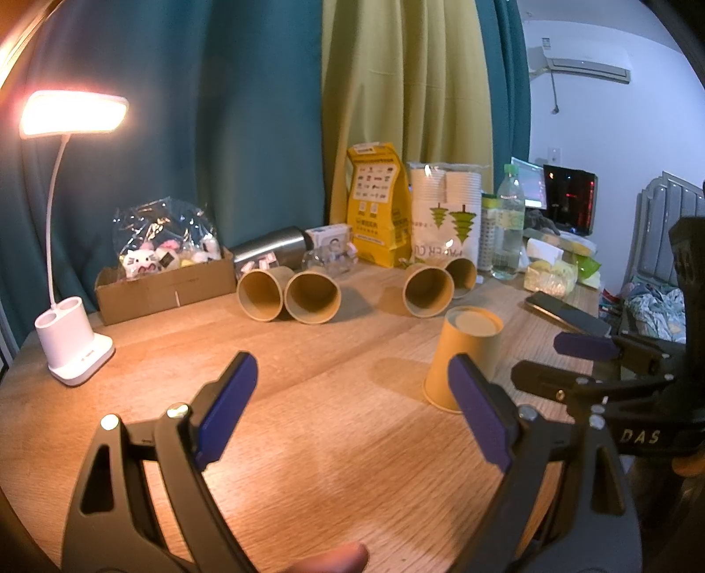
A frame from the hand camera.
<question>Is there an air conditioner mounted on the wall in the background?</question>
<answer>Yes, there is an air conditioner high up on the white wall.</answer>
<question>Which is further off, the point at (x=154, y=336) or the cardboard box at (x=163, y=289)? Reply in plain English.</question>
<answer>Of the point at (x=154, y=336) and the cardboard box at (x=163, y=289), the more remote from the camera is the cardboard box at (x=163, y=289).</answer>
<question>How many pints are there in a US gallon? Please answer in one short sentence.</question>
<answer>There are eight pints in a US gallon.</answer>
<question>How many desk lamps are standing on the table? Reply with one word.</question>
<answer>One</answer>
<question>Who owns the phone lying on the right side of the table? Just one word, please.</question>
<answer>Unknown</answer>
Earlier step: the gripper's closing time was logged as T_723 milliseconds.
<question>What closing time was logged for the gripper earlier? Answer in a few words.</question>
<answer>T_723 milliseconds</answer>
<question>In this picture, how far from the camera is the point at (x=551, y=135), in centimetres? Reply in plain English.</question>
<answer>As far as I can tell, the point at (x=551, y=135) is 142.5 cm from the camera.</answer>
